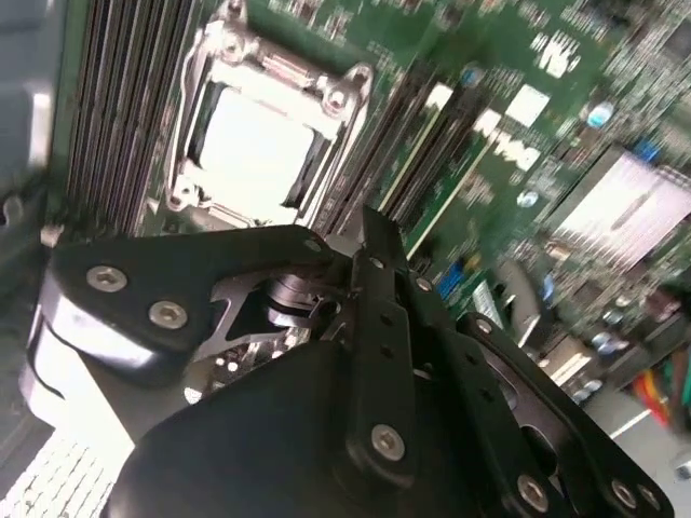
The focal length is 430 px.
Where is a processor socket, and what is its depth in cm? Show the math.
Location: (274, 123)
Opposite edges: (222, 219), (293, 54)
Size in the image = √((293 − 222)² + (219 − 54)²) = 180 px
Real size ≈ 8.4 cm
Distance from the camera = focal length × real size ÷ size in the image = 430 × 8.4 ÷ 180 = 20.1 cm
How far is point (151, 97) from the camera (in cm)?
18.7
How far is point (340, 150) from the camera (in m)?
0.191
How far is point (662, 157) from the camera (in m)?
0.183
